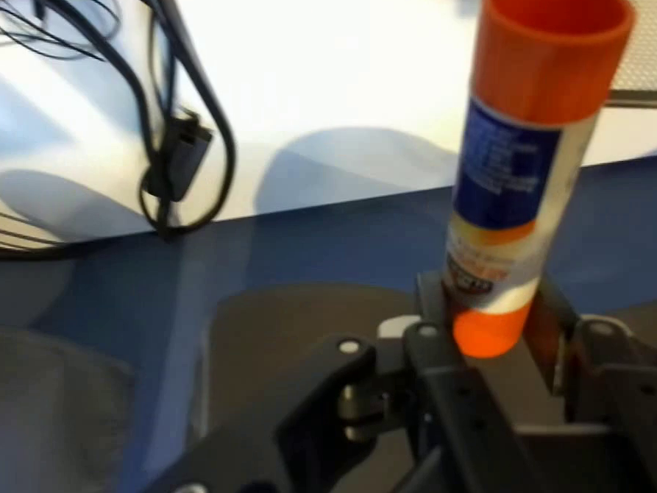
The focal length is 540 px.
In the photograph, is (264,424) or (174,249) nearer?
(264,424)

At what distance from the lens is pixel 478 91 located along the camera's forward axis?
0.10 m

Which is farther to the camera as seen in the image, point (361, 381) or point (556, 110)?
point (361, 381)

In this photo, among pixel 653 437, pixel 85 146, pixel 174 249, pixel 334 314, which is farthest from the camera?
pixel 174 249

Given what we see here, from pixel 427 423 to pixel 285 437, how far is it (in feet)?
0.08

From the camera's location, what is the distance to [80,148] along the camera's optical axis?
40.8 cm

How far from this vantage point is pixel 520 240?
12.0 cm

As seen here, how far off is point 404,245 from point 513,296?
30.7 cm

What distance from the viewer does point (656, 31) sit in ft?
0.94

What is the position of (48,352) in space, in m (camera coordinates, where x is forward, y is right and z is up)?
(0.476, -0.230, -0.088)

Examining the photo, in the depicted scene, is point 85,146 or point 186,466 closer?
point 186,466

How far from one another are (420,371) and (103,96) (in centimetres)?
32.3

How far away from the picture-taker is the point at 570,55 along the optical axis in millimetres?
86

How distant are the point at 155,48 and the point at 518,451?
308 millimetres

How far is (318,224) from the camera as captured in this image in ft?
1.55

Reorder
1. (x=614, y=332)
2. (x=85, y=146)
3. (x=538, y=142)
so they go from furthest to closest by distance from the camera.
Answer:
(x=85, y=146)
(x=614, y=332)
(x=538, y=142)

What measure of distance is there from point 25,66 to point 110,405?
26.5cm

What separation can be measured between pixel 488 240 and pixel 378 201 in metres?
0.34

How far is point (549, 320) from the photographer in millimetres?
136

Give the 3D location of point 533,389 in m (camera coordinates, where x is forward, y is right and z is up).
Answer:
(0.260, 0.102, -0.071)

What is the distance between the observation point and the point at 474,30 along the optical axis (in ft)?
0.98

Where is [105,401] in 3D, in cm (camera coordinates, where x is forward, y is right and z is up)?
(46.2, -18.0, -12.6)

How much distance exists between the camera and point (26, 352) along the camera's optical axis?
1.551ft
